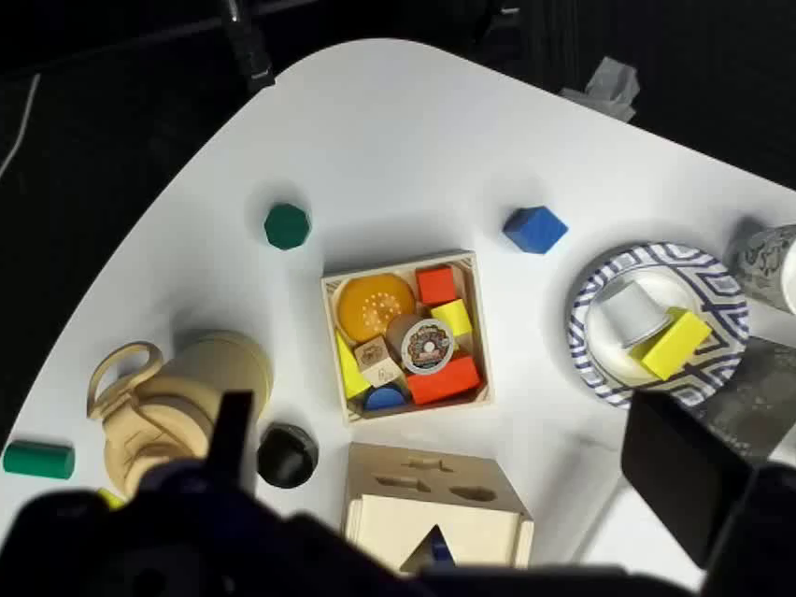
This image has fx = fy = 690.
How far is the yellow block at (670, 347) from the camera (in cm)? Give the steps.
Actual size ≈ 6.2 cm
Endpoints: (650, 372), (698, 315)
Size in the image = sqrt((698 - 650)^2 + (372 - 315)^2) = 75 px
Depth = focal length * actual size / size in the image = 690 * 6.2 / 75 = 57.0 cm
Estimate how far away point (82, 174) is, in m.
1.348
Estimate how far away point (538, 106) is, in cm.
57.6
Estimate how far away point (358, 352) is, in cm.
59.4
